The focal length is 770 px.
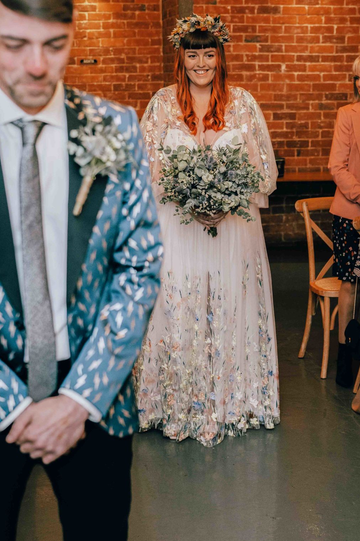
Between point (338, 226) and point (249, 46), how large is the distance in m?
3.68

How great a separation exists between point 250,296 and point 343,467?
3.01 feet

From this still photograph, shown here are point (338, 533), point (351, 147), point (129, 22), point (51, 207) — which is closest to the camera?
point (51, 207)

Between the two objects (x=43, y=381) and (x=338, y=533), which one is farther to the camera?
(x=338, y=533)

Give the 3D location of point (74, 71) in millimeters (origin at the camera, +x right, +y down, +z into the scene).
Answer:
(-1191, -2242, 8666)

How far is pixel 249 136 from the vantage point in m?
3.74

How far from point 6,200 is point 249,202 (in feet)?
7.83

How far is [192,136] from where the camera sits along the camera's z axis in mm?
3695

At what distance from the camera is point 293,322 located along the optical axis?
18.8ft

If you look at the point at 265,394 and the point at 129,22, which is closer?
the point at 265,394

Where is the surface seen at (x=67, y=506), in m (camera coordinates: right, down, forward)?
(-0.22, 0.47, 1.55)

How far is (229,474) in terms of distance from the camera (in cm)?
336

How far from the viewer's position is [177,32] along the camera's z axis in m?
3.68

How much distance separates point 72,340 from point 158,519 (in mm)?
1670

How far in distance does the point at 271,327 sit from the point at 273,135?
14.5ft

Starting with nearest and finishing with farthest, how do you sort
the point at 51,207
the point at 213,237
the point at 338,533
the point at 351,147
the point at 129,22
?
the point at 51,207 → the point at 338,533 → the point at 213,237 → the point at 351,147 → the point at 129,22

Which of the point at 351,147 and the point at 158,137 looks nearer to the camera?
the point at 158,137

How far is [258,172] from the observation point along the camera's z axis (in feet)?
11.9

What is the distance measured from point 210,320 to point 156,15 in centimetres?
591

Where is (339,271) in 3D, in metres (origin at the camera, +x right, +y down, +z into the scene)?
(0.95, 0.01, 4.53)

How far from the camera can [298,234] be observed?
8.28 m

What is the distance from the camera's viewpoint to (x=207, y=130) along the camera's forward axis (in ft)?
12.2

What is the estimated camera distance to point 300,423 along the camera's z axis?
12.8 feet
